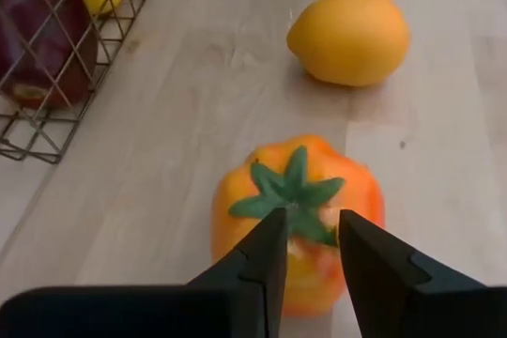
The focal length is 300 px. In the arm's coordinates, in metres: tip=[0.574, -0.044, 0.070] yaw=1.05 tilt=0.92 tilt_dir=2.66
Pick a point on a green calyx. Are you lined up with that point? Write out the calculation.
Green calyx: pixel (289, 192)
Where the gripper would land, going straight down: (316, 225)
Gap right in the picture ≈ -0.009 m
Gap up in the picture ≈ 0.014 m
Picture right, in the arm's axes = (cos(yaw), sin(yaw)) = (cos(1.05), sin(1.05)) = (0.498, 0.867)
Picture up, in the arm's axes = (-sin(yaw), cos(yaw)) = (-0.867, 0.498)
Move = gap right × picture right + gap up × picture up = -0.009 × (0.498, 0.867) + 0.014 × (-0.867, 0.498) = (-0.017, -0.001) m
Target = tip + move = (0.574, -0.044) + (-0.017, -0.001) = (0.557, -0.045) m
Length of the move = √((-0.017)² + (-0.001)²) = 0.017 m
Lined up (within 0.02 m)? 0.017 < 0.02, so yes
